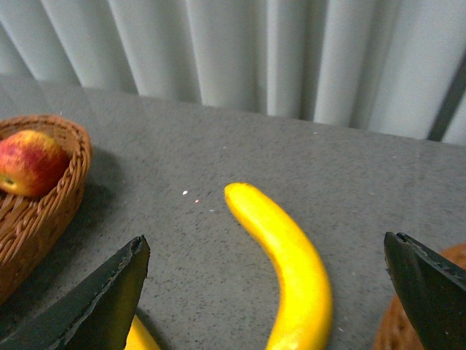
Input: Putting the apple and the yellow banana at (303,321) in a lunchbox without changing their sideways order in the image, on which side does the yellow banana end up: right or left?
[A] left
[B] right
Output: [B]
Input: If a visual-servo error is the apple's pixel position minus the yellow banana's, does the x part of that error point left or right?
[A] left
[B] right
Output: [A]
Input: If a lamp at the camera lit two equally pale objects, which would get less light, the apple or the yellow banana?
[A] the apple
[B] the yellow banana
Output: [A]
